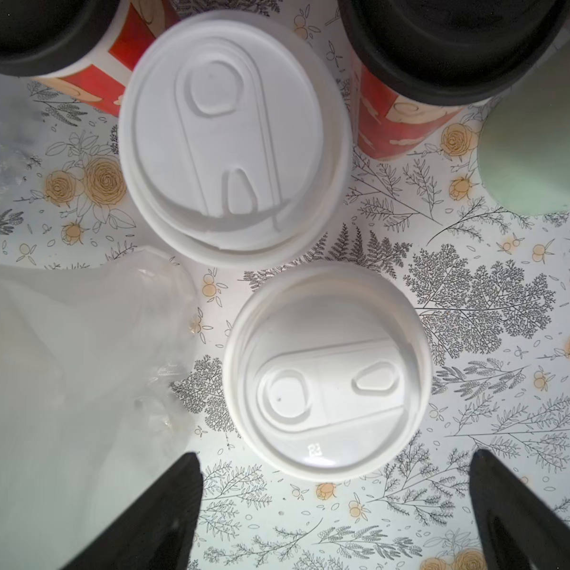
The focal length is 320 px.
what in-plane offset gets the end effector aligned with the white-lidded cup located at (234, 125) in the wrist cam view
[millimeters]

left: 35 millimetres, up: 85 millimetres

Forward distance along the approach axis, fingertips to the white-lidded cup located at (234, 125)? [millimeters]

60 millimetres

